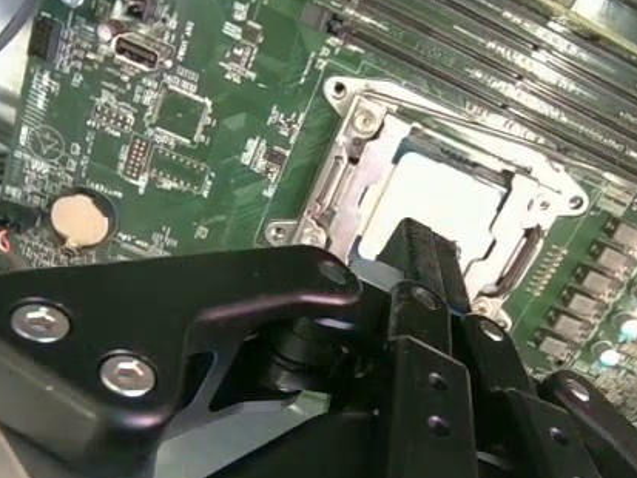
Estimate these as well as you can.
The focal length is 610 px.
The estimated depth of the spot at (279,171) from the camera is 224 mm.
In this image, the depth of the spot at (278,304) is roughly 99 mm.
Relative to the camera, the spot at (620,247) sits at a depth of 223 mm.
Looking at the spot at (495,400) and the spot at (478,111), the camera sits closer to the spot at (495,400).
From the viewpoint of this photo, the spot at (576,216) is 221 mm away.
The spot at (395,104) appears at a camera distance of 208 mm.
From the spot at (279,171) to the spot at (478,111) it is 73 mm.
